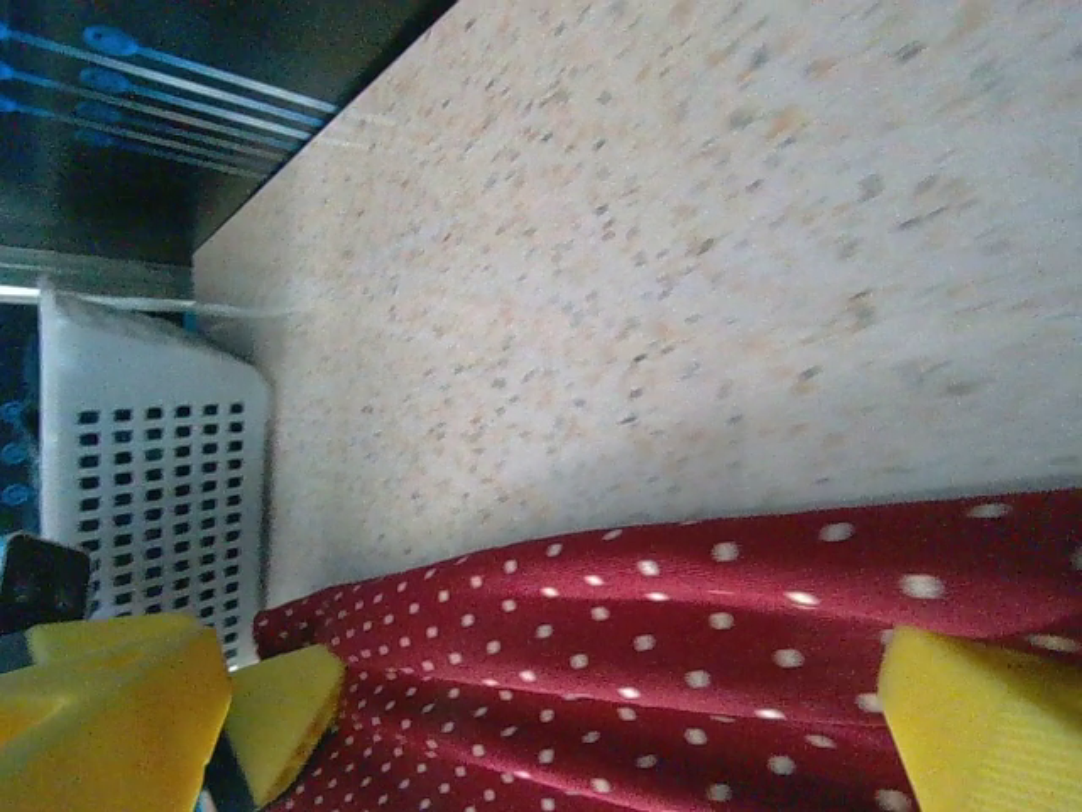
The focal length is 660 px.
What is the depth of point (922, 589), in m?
0.09
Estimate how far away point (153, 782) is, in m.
0.08
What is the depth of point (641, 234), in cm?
14.7
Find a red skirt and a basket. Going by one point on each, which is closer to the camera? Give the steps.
Red skirt: pixel (660, 667), depth ≈ 12.7 cm
Basket: pixel (153, 415), depth ≈ 32.4 cm
Depths: 12.7 < 32.4
Closer: red skirt
